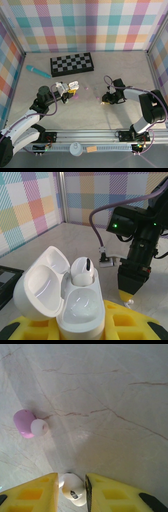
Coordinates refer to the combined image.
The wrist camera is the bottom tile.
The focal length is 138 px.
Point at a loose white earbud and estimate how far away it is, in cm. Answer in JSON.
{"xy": [74, 493], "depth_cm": 9.0}
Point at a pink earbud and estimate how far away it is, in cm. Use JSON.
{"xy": [24, 423], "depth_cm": 9.6}
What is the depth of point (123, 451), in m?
0.070
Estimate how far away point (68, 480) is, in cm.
9.6
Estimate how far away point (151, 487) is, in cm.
6.7
